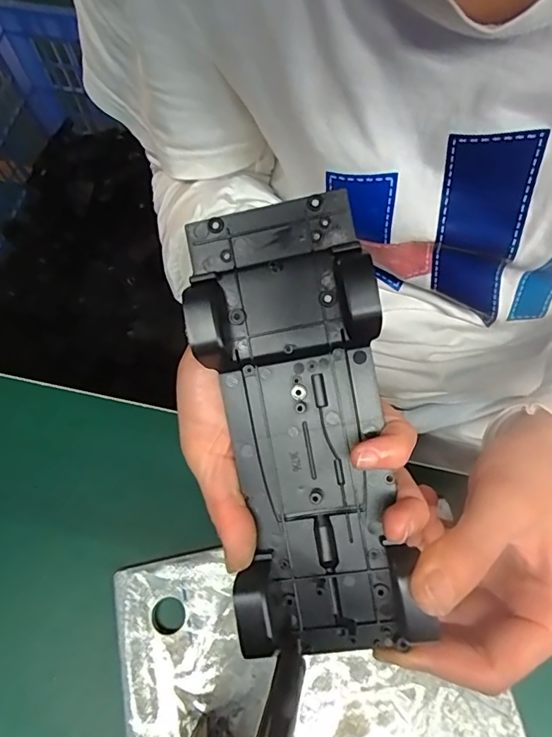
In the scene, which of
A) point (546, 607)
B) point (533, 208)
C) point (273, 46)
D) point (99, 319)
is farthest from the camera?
point (99, 319)

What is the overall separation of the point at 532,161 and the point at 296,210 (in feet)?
0.395

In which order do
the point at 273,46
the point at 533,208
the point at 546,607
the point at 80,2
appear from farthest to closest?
the point at 80,2
the point at 533,208
the point at 273,46
the point at 546,607

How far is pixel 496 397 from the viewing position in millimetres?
432

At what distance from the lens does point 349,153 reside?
0.837 feet

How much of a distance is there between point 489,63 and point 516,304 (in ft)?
0.558

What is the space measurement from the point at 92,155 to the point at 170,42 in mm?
1008

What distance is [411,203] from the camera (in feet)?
0.879

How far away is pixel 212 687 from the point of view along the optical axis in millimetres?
257

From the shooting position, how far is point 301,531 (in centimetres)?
22.1

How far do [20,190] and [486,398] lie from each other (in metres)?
1.119

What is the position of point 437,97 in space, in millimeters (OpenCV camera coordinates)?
(74, -125, 230)

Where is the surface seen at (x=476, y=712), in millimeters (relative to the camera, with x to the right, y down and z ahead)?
(102, 176, 254)

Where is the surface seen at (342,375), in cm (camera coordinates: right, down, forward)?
(2.9, 0.3, 21.5)

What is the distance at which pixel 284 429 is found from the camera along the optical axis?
22.1 centimetres

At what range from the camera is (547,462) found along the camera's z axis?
0.727 ft

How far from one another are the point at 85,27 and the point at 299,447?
0.299 meters

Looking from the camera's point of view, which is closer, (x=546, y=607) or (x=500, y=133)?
(x=546, y=607)

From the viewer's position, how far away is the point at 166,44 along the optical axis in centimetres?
26.0

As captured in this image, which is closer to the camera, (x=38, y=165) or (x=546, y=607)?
(x=546, y=607)

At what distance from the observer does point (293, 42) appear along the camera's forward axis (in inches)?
8.83

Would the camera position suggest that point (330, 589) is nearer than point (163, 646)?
Yes

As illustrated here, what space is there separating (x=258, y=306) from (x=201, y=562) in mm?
155
